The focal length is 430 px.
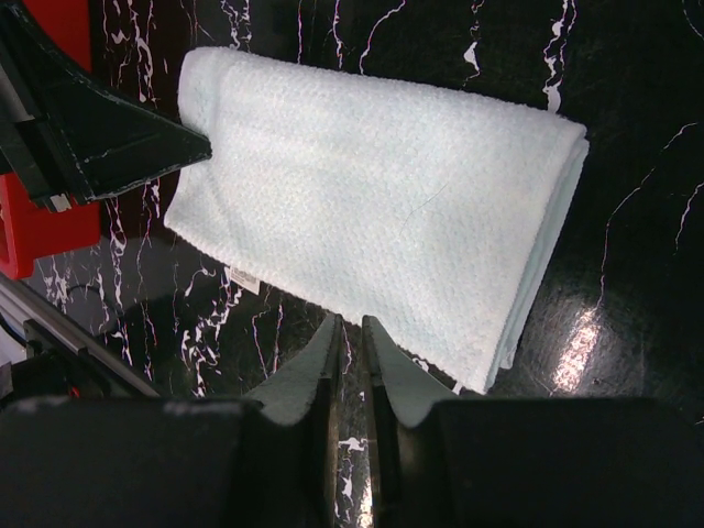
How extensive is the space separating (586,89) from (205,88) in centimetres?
21.0

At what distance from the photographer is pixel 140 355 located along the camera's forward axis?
42.8 centimetres

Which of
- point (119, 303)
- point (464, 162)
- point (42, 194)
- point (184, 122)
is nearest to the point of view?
point (464, 162)

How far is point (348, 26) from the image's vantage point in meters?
0.218

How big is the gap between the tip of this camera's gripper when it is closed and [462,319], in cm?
7.5

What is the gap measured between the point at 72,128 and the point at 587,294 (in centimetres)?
26.7

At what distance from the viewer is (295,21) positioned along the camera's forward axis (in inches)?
9.25

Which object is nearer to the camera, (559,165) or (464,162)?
(559,165)

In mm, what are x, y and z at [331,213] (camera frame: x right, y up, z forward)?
(-13, 30, 234)

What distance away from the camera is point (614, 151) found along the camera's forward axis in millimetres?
167

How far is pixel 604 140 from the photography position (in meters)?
0.168

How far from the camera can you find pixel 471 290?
0.649ft

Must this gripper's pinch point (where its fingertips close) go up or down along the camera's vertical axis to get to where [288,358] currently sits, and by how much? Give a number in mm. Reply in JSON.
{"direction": "down", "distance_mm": 43}

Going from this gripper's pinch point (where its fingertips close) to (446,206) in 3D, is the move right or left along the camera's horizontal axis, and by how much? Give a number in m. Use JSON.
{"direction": "right", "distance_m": 0.043}

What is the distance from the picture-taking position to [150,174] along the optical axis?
0.860 feet

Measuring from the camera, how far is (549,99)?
0.176 metres

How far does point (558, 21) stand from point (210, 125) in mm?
200

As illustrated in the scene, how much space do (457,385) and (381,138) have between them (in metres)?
0.134

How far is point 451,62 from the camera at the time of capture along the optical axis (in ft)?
0.636

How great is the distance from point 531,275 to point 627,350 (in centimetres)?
5.1

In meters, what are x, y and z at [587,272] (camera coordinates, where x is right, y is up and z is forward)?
(0.099, -0.002, 0.183)

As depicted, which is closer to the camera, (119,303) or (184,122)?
(184,122)

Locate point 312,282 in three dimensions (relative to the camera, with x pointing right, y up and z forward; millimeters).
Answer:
(-25, -8, 247)

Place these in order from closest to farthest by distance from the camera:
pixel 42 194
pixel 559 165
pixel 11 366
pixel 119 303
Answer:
pixel 559 165 < pixel 42 194 < pixel 119 303 < pixel 11 366

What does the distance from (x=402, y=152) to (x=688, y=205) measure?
0.377 feet

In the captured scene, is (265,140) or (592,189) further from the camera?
(265,140)

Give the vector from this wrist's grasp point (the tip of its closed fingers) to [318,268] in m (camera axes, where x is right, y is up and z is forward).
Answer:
(-0.020, 0.019, 0.096)
